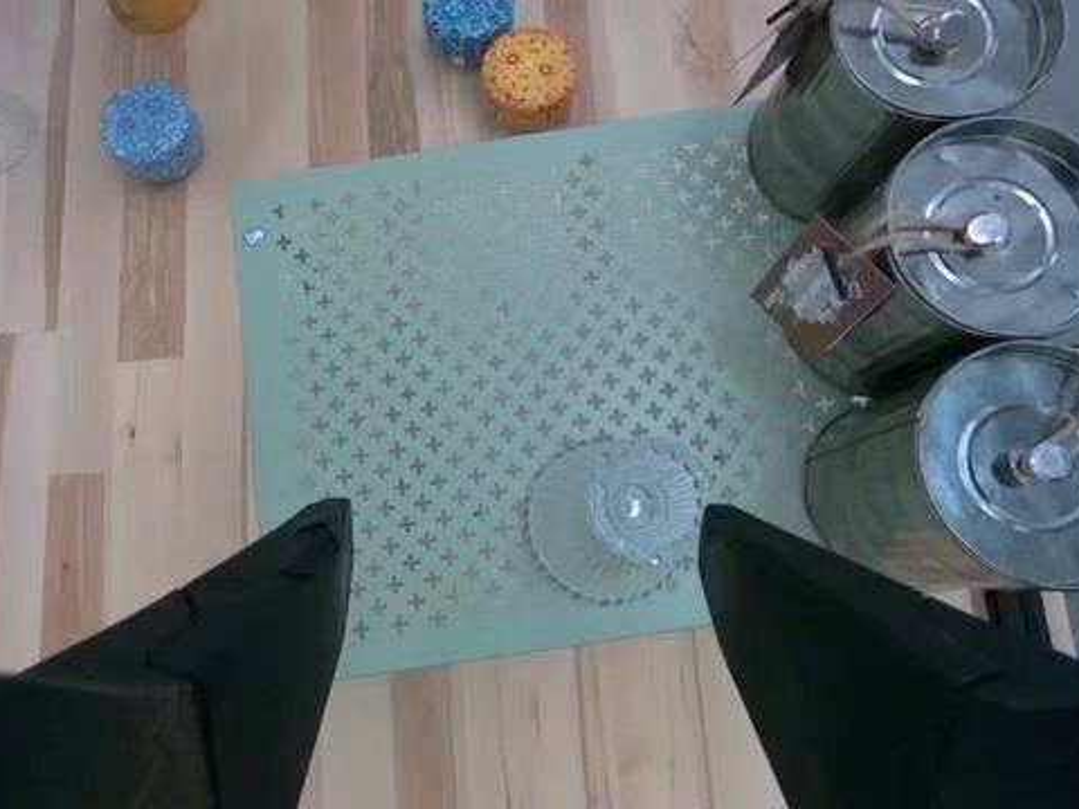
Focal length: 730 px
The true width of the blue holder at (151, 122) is 6.1 centimetres.
